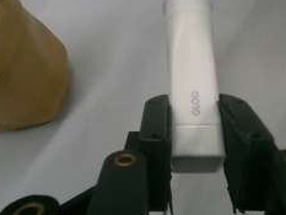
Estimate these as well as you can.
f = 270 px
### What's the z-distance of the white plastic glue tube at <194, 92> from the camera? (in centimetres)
Approx. 8.4 cm

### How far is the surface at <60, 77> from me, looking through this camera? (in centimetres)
Approx. 17.6 cm

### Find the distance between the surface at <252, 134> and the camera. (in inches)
Approx. 2.8 in

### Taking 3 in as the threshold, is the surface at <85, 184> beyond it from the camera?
Yes

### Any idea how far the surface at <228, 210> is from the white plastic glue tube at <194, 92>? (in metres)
Approx. 0.100 m

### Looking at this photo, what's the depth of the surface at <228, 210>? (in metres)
Approx. 0.153 m

